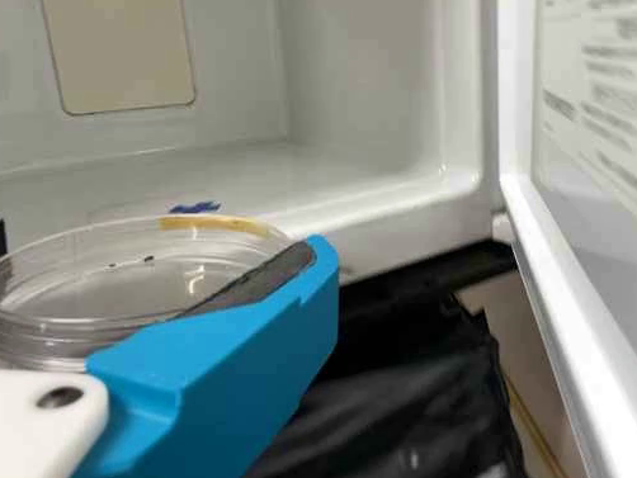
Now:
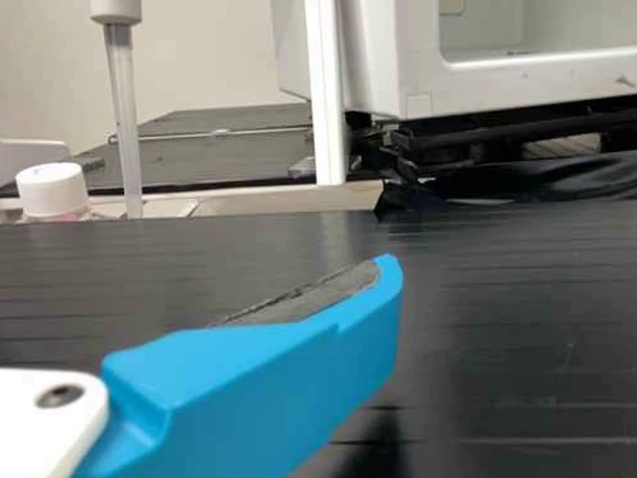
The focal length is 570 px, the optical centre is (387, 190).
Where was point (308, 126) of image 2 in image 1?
out of view
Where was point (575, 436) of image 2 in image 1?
out of view
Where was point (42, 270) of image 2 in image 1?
out of view
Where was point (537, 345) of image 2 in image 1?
out of view
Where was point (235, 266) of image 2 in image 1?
out of view
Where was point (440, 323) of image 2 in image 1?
out of view
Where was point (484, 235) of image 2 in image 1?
out of view
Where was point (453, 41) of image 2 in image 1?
[190, 138]
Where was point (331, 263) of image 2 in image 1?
out of view
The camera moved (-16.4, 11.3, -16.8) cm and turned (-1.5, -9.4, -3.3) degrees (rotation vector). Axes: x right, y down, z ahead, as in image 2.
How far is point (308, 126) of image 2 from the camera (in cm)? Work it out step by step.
Match in image 1: out of view, so can't triangulate
Depth by eye ≈ 68.5 cm
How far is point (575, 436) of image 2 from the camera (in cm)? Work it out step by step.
Match in image 1: out of view, so can't triangulate
Depth by eye ≈ 15.3 cm
